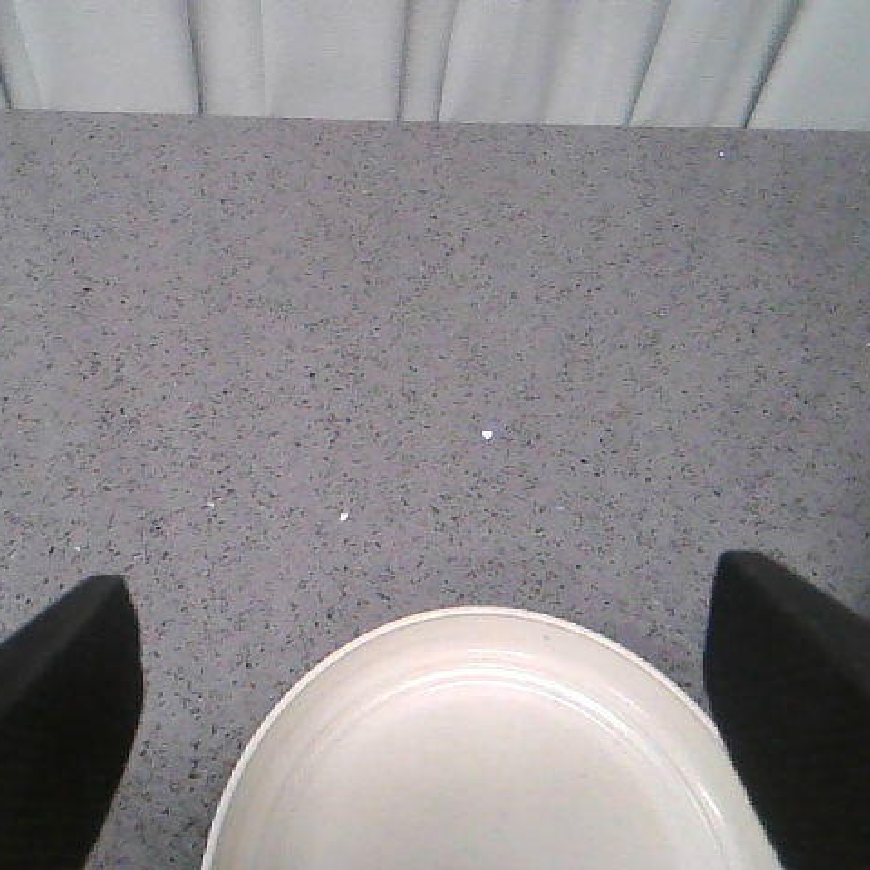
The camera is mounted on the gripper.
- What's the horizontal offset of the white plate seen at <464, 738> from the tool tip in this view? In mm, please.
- To line the gripper up with the white plate seen at <464, 738>, it needs to move 21 millimetres to the right.
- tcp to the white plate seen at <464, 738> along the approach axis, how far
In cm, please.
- Counting only the direction the gripper points, the white plate seen at <464, 738> is ahead of the jaw tips by 16.9 centimetres.
